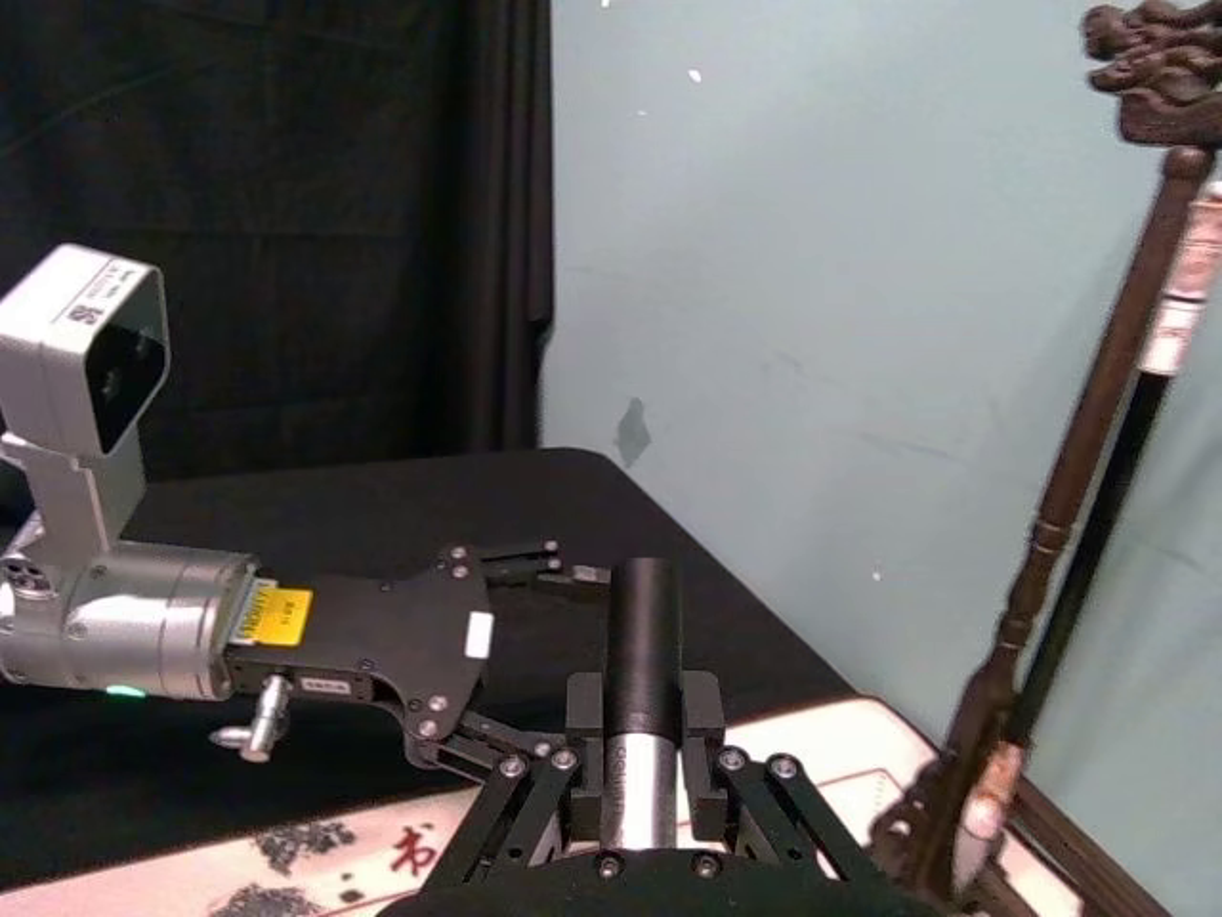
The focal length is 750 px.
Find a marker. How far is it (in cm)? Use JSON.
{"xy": [644, 640], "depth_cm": 16.5}
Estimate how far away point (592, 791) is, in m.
0.144
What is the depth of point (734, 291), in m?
0.584
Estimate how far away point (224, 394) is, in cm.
82.7
